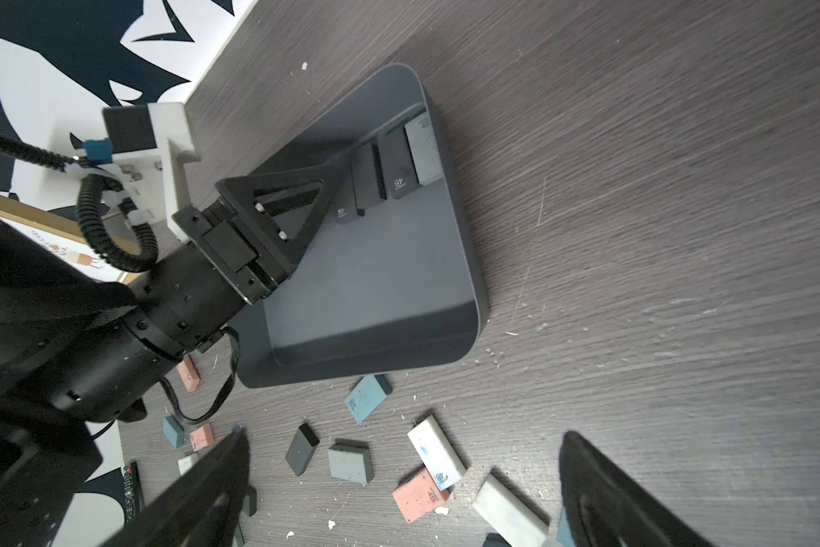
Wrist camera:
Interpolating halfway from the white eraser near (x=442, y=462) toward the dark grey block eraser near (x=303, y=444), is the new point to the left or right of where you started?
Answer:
Left
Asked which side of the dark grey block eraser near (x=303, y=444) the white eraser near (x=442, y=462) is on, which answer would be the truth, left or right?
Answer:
Right
